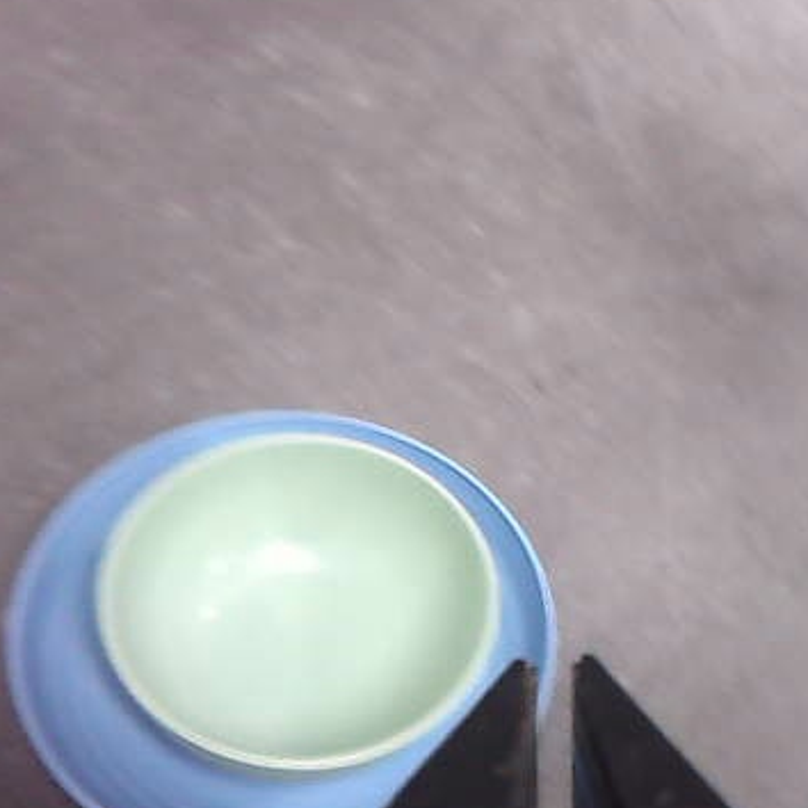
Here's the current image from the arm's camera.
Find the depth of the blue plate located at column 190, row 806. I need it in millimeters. 362 millimeters
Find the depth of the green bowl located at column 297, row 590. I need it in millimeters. 426 millimeters
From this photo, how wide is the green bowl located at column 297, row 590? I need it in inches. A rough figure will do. 6 inches
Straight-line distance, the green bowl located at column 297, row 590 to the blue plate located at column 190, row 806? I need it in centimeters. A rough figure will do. 9 centimeters
